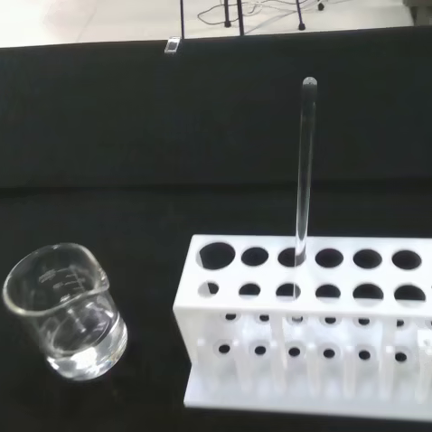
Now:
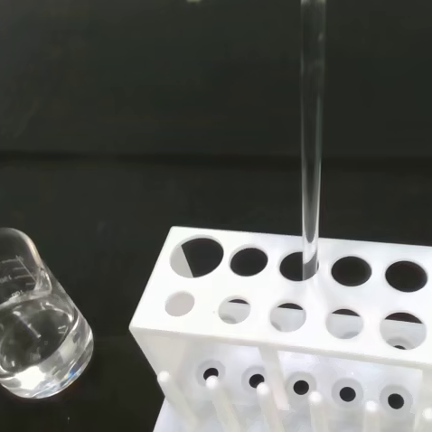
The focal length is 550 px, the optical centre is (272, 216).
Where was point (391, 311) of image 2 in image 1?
[359, 283]
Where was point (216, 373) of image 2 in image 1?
[228, 348]
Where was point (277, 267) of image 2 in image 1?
[276, 259]
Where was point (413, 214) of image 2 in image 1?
[367, 221]
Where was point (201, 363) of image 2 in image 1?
[216, 341]
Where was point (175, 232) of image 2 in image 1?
[197, 239]
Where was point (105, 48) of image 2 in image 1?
[97, 96]
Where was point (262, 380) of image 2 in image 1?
[264, 348]
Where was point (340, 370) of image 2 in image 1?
[323, 337]
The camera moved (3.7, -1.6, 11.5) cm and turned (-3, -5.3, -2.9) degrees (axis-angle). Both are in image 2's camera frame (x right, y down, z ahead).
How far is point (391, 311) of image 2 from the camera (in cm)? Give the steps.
Same point in image 1: (359, 283)
Lens distortion: small
Corrected for the turn = (359, 283) rotated by (3, 5.3, 2.9) degrees = (409, 261)
Disparity in y = 261 − 311 = -50 px
Pixels from centre = 261 − 216 = 45 px
Depth = (focal length × move down − pixels from centre × move ahead) / disparity = (550 × (-1.6) − 45 × 11.5) / (-50) = (-880 − 517.5) / (-50) = -1397.5 / (-50) = 27.9 cm
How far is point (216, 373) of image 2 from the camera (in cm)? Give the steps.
Same point in image 1: (228, 348)
Lens distortion: small
Corrected for the turn = (228, 348) rotated by (3, 5.3, 2.9) degrees = (273, 316)
Disparity in x = 273 − 216 = 57 px
Pixels from centre = 273 − 272 = 1 px
Depth = (focal length × move right − pixels from centre × move ahead) / disparity = (550 × 3.7 − 1 × 11.5) / 57 = (2035 − 11.5) / 57 = 2023.5 / 57 = 35.5 cm
